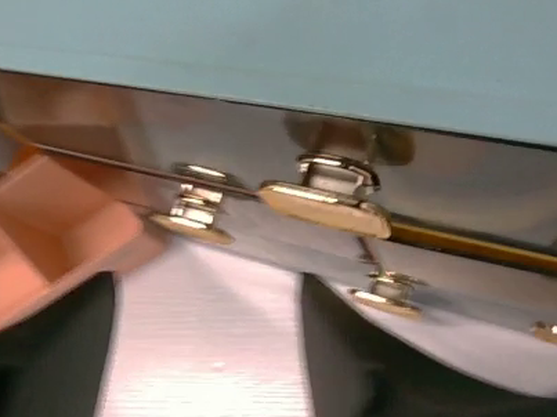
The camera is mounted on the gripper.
tool tip to the pink organizer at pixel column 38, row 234, distance please
Give it in centimetres.
=> 28.0
The small gold drawer knob at pixel column 335, row 187: how far in front of the fingers, along the direction the hand points (centimetres)?
=> 2.6
What left-right shift would put the TCP in line with the small gold drawer knob at pixel column 335, row 187 (centimetres)? Positive means right.
=> +3.7
